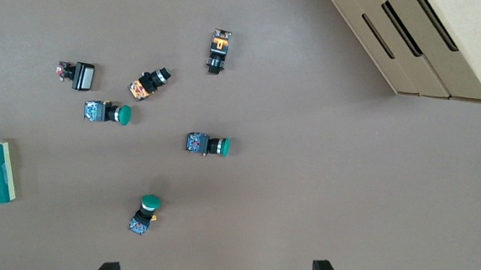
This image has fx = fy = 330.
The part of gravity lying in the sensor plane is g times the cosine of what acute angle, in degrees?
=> 80 degrees
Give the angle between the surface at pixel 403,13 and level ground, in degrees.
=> 90 degrees
